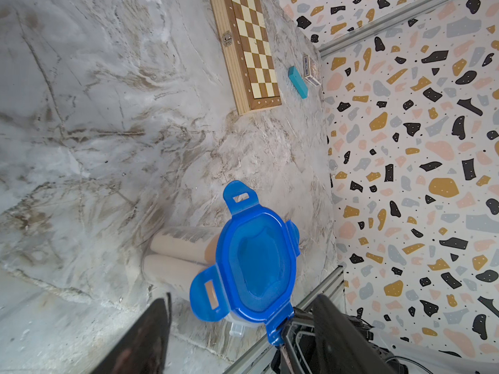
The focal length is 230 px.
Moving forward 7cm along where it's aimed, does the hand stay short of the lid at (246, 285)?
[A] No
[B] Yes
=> A
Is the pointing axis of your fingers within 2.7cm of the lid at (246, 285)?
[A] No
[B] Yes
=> A
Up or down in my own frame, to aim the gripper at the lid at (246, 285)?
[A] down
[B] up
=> A
